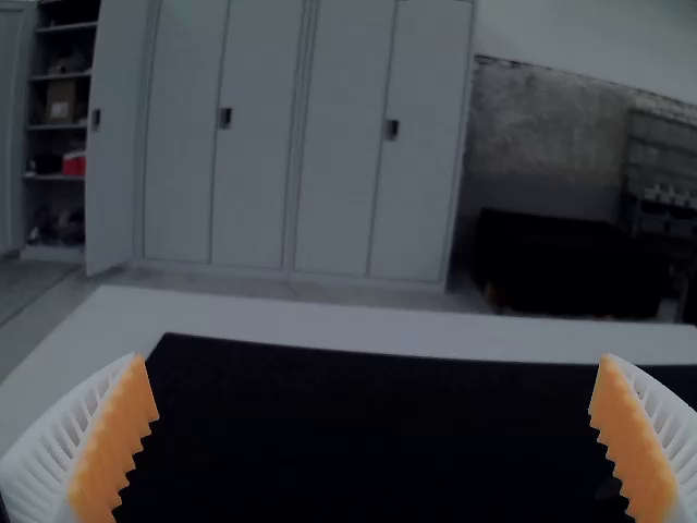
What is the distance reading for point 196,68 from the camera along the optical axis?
10.792 feet

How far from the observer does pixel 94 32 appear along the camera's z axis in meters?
3.53

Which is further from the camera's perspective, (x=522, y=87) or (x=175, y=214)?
(x=522, y=87)

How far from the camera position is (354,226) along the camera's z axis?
362.1cm

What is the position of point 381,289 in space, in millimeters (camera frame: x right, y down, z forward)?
(10, 105, 3735)

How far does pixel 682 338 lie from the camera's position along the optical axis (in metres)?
1.19

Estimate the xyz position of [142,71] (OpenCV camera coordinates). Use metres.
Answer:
(-1.469, -1.240, 3.245)

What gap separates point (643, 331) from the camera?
1214mm

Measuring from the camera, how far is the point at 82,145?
3.75 m

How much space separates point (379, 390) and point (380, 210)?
9.261ft

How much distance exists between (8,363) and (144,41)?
2.09 metres

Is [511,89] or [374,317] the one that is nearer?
[374,317]

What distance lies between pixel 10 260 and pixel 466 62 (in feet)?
11.05

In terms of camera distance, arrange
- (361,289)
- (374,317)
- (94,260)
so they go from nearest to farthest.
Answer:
(374,317) < (94,260) < (361,289)

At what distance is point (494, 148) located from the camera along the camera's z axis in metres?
4.05

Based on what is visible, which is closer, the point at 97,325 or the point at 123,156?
the point at 97,325

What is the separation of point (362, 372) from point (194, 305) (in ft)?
1.33

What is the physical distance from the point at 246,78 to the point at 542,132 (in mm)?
2073

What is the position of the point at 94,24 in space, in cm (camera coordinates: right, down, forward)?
(-194.8, -168.7, 330.3)

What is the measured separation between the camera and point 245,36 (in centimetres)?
324.3

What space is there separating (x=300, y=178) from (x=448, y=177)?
882 millimetres

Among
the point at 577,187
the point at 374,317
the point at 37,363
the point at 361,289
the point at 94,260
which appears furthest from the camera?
the point at 577,187

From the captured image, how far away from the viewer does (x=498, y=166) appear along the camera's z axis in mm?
4086
